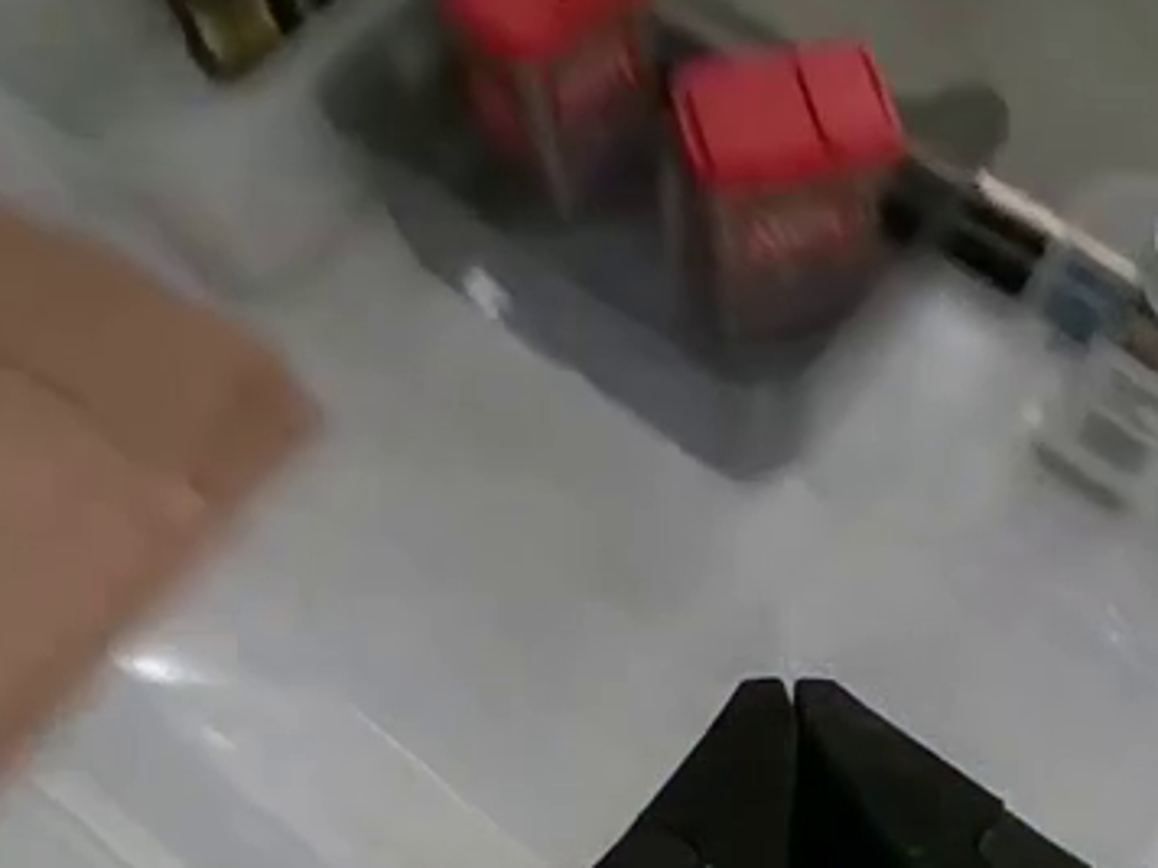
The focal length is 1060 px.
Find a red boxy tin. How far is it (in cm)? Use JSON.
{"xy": [792, 131], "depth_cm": 32.3}
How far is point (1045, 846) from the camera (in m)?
0.070
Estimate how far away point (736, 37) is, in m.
0.414
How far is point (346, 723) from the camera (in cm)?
34.6
